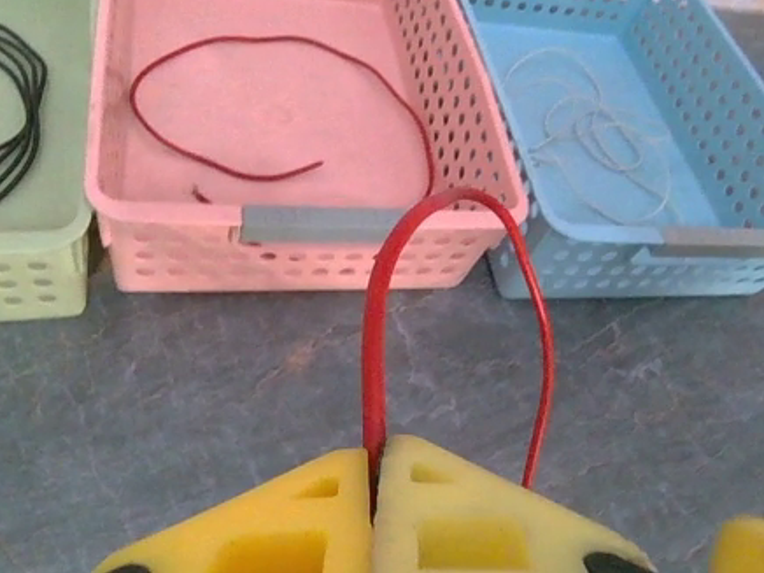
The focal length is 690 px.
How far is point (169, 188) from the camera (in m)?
0.397
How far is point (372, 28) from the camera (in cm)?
53.4
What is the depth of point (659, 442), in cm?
37.9
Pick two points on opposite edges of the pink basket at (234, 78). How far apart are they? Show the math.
Physical span ≈ 21.3 cm
Edge pixels: (93, 78), (488, 78)
Span in the image = 488 − 93 = 395 px
